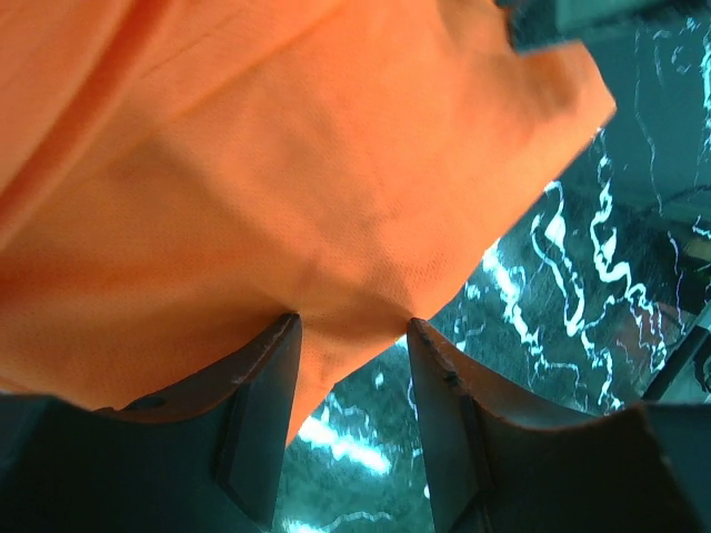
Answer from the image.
Q1. Tell me the distance from the viewpoint to the spot at (314, 436).
A1. That's 181 millimetres.

Q2. Which of the spot at (334, 374) and the spot at (288, 384) is the camera farther from?
A2. My answer is the spot at (334, 374).

Q3. Looking at this photo, what's the depth of the spot at (223, 117)?
A3. The camera is 106 millimetres from the spot at (223, 117).

Q4. Find the depth of the spot at (577, 305).
A4. I'd estimate 264 millimetres.

